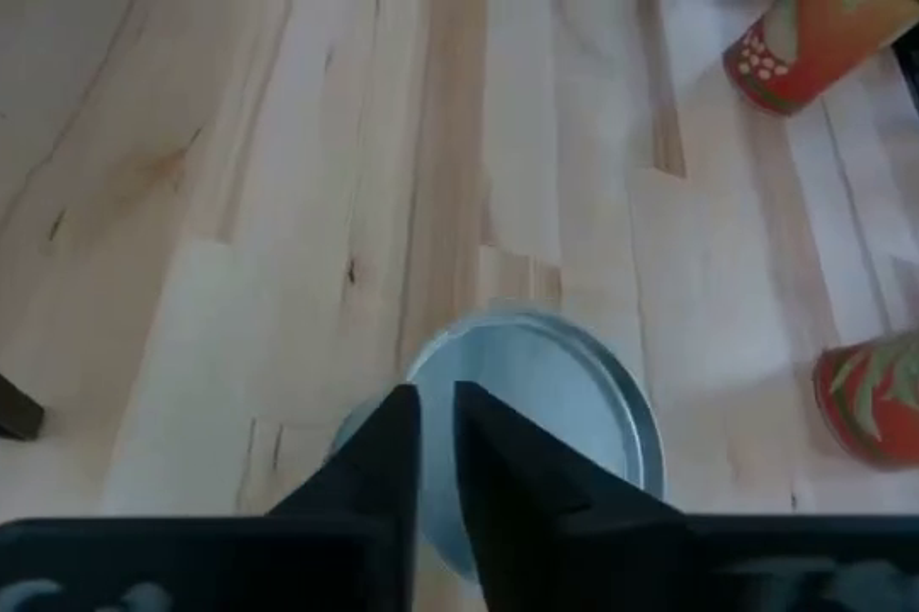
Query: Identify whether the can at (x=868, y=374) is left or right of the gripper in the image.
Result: right
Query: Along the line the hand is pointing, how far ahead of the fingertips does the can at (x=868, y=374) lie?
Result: 6 inches
